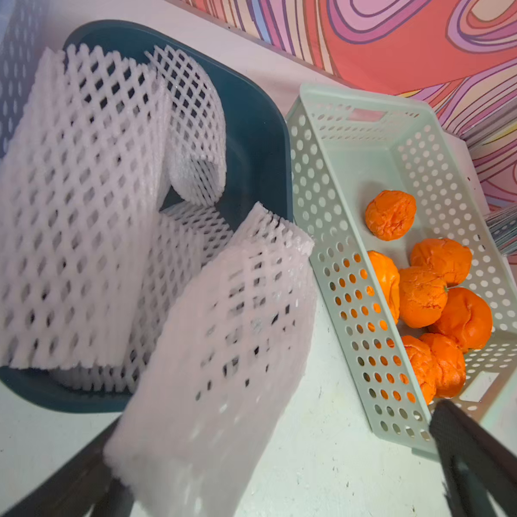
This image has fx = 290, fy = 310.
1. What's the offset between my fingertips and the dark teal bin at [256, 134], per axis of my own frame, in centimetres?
left 3.5 cm, then up 5.7 cm, then forward 24.4 cm
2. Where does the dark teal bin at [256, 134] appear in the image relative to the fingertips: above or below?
above
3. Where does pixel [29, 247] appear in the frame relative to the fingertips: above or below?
above
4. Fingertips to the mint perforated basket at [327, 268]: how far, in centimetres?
20.3 cm
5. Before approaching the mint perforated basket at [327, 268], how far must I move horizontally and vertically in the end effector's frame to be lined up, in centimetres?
right 3.6 cm, then down 5.5 cm
